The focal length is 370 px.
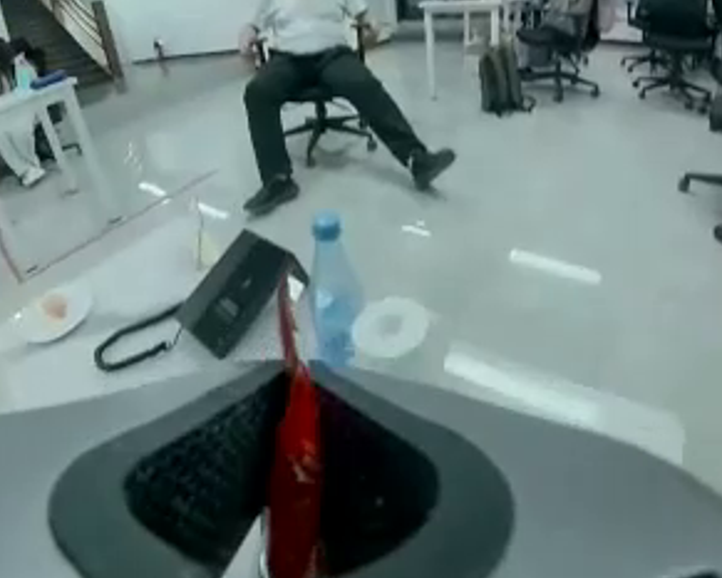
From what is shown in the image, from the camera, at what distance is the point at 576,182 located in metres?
1.648

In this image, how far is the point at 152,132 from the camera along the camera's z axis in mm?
2780

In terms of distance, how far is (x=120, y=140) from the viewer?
2752mm

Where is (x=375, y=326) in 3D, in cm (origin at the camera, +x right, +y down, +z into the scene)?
(1.7, 4.3, 44.8)

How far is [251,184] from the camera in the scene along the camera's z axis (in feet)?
6.196

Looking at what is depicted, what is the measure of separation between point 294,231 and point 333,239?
119.2cm

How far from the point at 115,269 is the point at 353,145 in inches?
69.34

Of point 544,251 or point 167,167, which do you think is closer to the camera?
point 544,251

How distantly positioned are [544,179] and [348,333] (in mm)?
1609

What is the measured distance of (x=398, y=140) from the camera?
155.7 centimetres

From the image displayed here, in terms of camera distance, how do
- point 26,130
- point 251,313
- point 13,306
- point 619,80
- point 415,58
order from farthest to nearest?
point 415,58
point 619,80
point 26,130
point 13,306
point 251,313

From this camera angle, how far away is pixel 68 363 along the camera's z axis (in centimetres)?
51.6

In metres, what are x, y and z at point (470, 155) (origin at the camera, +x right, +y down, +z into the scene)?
(0.612, -0.701, 1.931)

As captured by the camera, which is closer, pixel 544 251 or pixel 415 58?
pixel 544 251

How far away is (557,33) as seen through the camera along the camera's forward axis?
88.42 inches

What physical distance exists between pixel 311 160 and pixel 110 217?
1.179m

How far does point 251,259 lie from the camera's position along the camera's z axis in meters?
0.567
